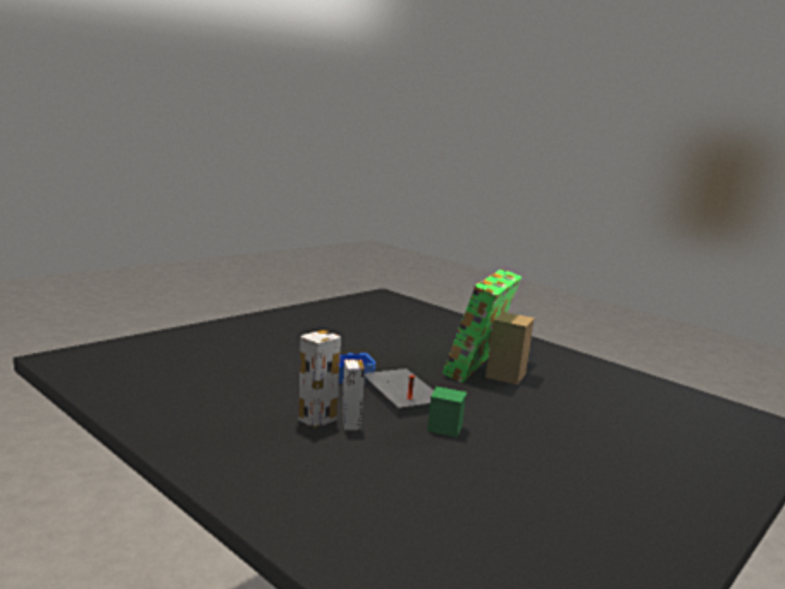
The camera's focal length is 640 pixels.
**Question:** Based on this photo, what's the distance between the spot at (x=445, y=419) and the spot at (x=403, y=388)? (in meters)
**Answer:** 0.142 metres

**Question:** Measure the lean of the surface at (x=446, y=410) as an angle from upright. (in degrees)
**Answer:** 0 degrees

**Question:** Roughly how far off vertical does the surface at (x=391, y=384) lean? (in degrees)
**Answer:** 89 degrees

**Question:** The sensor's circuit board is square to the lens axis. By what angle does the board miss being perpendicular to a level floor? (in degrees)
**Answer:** 15 degrees

